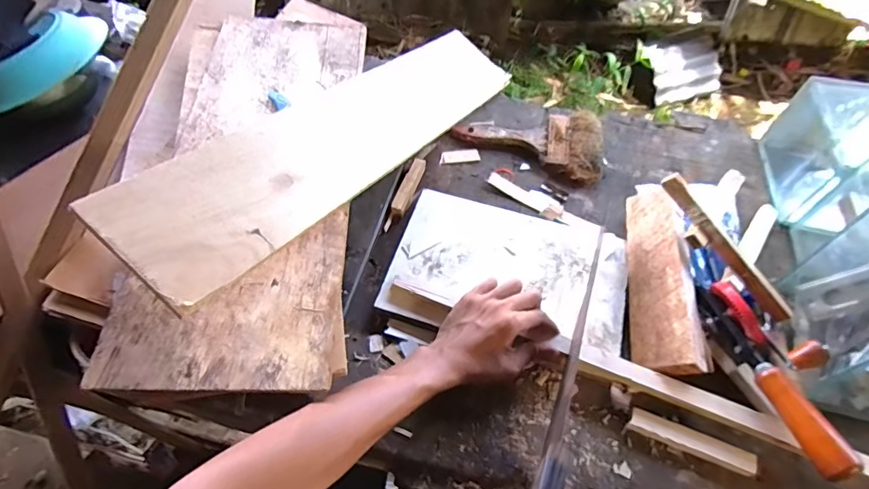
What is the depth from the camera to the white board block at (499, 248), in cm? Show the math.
Edges: (392, 256), (624, 312)
Real span parallel to the image plane ~ 29.1 cm
Apparent span = sqrt((624 - 392)**2 + (312 - 256)**2) = 239 px
Focal length ~ 470 px
Distance = focal length * real span / apparent span = 470 * 29.1 / 239 = 57.2 cm
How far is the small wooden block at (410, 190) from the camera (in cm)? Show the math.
Edges: (422, 159), (394, 216)
Real span parallel to the image plane ~ 8.8 cm
Apparent span = sqrt((422 - 394)**2 + (216 - 159)**2) = 64 px
Distance = focal length * real span / apparent span = 470 * 8.8 / 64 = 64.6 cm
